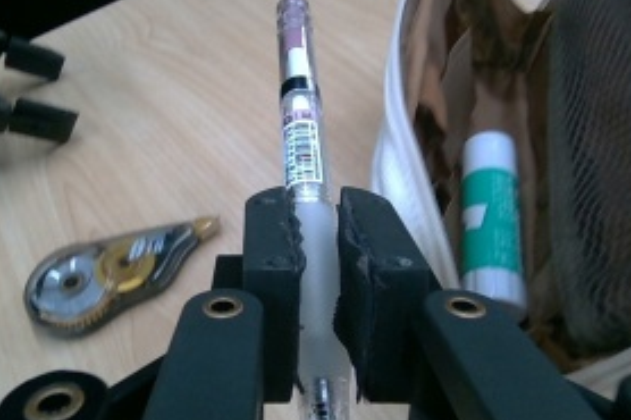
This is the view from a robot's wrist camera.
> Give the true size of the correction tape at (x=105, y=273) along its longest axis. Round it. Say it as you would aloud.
Four inches.
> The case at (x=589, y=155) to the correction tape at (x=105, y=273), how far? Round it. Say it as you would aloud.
Nine inches.
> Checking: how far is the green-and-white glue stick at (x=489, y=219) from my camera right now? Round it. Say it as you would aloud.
Eight inches.
